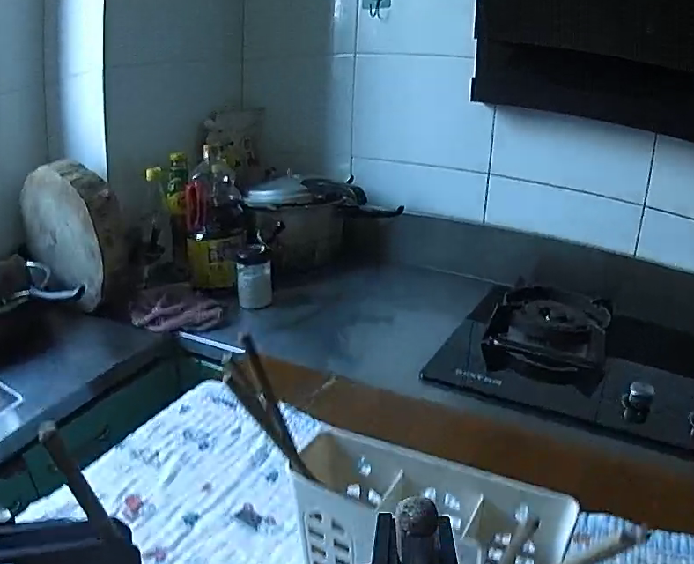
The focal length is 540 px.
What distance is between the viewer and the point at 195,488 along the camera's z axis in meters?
0.533

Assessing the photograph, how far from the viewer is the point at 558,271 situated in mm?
1071

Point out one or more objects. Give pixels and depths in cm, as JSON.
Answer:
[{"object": "chopstick", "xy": [416, 523], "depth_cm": 10.6}]

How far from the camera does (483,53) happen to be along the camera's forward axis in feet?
3.236

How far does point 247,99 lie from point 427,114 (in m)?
0.493

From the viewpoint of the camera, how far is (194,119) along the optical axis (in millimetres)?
1233

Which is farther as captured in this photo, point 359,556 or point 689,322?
point 689,322

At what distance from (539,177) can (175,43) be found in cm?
85.5

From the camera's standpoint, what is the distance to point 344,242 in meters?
1.305

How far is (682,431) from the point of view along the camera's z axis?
638 mm

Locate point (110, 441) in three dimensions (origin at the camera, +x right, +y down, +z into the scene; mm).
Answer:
(-403, 246, 822)

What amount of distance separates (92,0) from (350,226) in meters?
0.803

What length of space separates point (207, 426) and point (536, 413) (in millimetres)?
437

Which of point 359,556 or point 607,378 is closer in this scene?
point 359,556

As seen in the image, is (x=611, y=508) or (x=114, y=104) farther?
(x=114, y=104)

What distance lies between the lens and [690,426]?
25.48 inches

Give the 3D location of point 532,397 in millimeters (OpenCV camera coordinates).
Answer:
(262, 159, 723)

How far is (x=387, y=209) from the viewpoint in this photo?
1.177 metres
